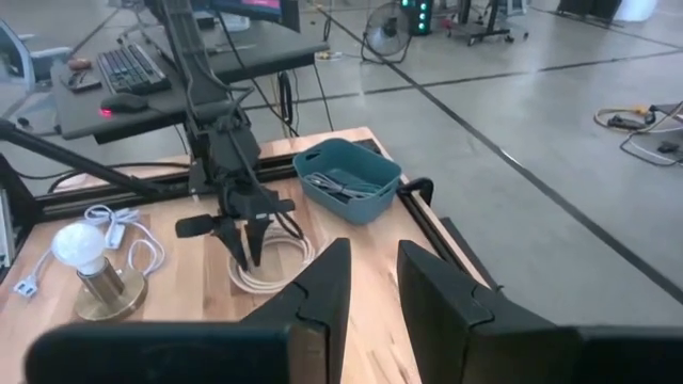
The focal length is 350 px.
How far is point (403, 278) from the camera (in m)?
0.095
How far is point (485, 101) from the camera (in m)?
3.256
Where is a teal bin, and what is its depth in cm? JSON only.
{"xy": [337, 159], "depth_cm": 78.8}
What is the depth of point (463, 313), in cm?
6.3
